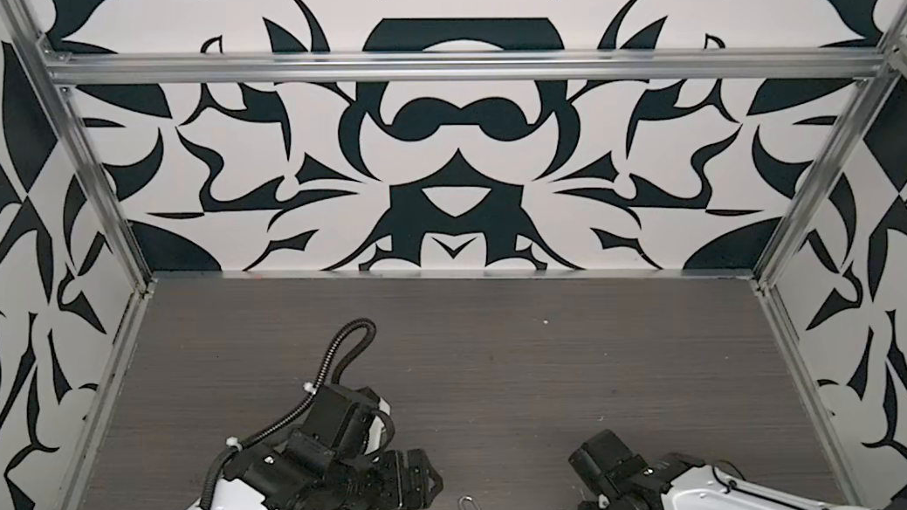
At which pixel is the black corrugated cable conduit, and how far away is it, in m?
(346, 327), 0.660 m
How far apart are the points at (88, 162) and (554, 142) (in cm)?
75.4
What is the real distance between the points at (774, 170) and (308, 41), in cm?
79.0
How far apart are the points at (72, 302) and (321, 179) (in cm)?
45.2
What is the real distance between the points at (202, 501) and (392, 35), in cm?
71.4
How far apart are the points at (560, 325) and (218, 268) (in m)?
0.657
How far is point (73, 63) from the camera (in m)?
0.946
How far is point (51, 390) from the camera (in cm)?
100.3
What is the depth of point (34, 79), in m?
0.952
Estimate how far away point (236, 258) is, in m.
1.258
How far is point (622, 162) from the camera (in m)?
1.108
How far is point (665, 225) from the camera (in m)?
1.211
